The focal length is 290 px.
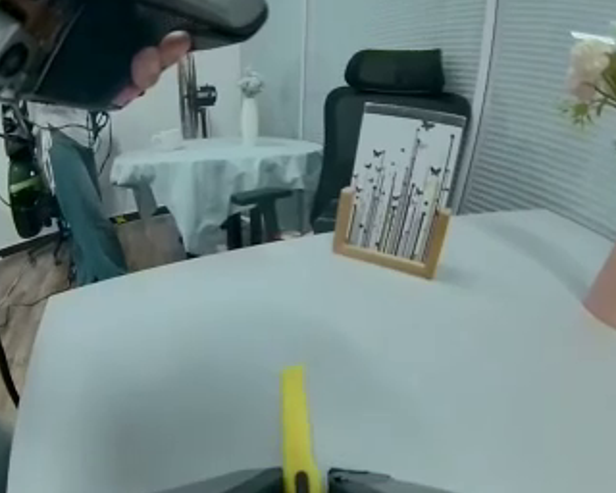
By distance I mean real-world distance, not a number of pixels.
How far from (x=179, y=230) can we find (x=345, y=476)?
111.5 centimetres

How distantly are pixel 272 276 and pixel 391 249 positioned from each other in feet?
0.385

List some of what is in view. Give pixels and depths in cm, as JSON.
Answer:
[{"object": "yellow utility knife", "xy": [295, 453], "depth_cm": 10.1}]

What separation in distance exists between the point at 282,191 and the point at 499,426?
38.68 inches

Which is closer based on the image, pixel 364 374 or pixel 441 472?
pixel 441 472

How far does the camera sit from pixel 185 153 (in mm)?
1196

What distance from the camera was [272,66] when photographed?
198.6 cm

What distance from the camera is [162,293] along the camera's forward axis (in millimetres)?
218

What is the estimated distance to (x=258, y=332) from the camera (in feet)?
0.592

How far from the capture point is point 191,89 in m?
2.118

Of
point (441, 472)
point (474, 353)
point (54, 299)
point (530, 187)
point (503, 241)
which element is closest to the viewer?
point (441, 472)

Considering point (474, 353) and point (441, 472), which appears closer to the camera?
point (441, 472)

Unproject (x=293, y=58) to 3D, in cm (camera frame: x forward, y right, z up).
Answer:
(174.6, -8.4, 116.9)

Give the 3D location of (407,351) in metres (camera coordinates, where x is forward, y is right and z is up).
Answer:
(0.169, 0.063, -0.064)

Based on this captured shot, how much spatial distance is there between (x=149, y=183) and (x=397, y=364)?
3.835 feet

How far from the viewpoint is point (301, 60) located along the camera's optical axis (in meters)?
1.677

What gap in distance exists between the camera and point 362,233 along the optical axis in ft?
0.949

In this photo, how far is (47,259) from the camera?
2.018m
